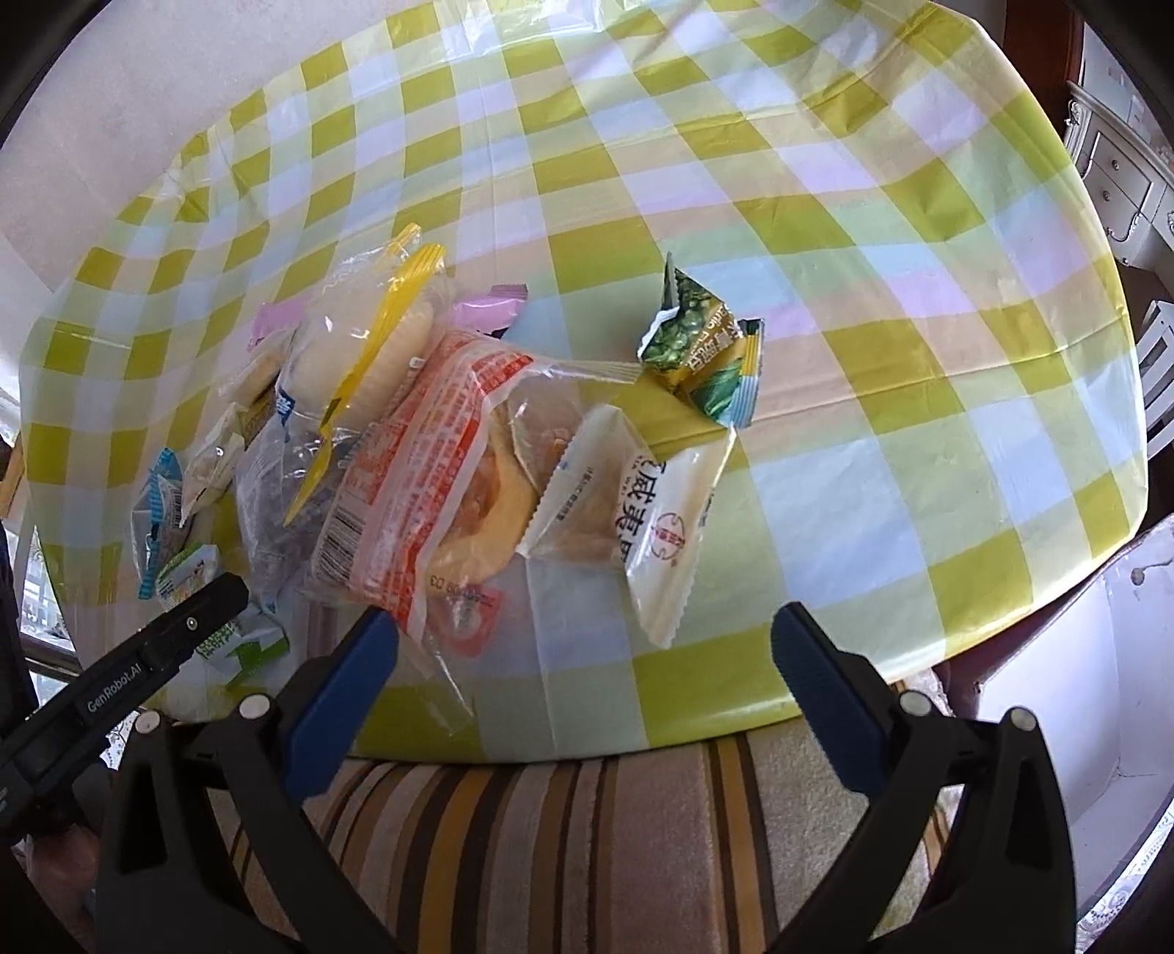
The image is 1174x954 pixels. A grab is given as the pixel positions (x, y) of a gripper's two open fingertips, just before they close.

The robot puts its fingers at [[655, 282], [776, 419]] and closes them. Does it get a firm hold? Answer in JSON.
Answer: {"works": true}

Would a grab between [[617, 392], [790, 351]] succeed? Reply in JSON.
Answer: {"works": true}

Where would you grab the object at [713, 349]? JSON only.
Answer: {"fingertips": [[632, 352], [784, 379]]}

